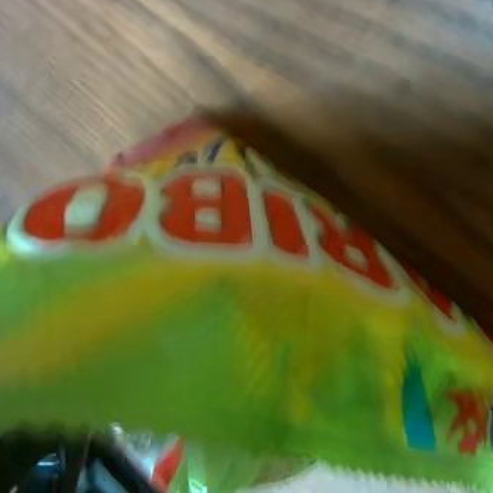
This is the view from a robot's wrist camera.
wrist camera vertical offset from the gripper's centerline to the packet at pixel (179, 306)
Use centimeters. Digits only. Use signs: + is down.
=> -3.1
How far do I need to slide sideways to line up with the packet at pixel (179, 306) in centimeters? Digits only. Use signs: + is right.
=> -1.6
